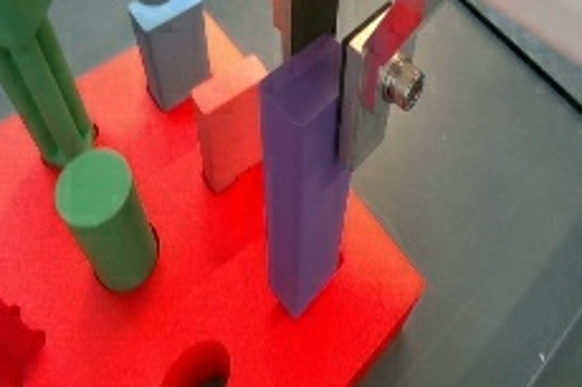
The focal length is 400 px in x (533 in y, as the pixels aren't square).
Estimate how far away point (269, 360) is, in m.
0.20
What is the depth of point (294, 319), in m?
0.21
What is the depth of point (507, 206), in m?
0.31
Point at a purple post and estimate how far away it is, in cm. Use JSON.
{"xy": [307, 185], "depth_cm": 14.6}
